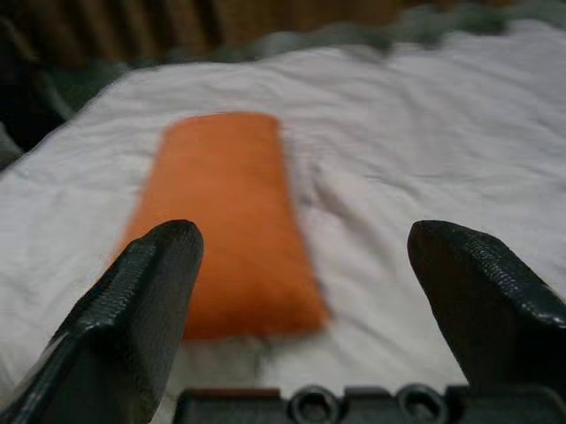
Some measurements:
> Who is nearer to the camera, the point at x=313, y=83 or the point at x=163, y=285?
The point at x=163, y=285
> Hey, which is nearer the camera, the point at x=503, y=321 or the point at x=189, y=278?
The point at x=503, y=321
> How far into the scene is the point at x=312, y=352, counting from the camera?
33.3 cm
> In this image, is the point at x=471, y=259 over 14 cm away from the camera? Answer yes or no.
No
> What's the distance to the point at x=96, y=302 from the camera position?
6.2 cm
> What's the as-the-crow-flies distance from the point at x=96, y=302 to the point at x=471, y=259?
7.2 cm
